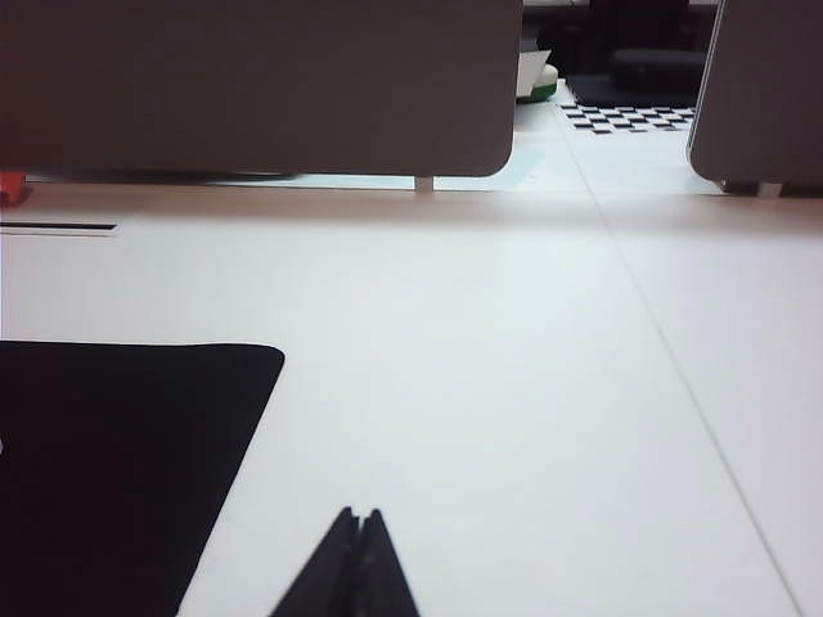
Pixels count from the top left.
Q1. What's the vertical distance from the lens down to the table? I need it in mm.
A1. 250 mm.

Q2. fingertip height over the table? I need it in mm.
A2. 169 mm.

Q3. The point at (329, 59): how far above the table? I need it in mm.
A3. 151 mm.

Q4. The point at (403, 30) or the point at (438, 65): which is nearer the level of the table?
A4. The point at (438, 65).

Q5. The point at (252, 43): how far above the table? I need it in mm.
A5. 166 mm.

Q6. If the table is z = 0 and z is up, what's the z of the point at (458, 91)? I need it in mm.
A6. 120 mm.

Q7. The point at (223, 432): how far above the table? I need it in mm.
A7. 0 mm.

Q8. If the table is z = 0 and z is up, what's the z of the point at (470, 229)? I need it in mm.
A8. 0 mm.

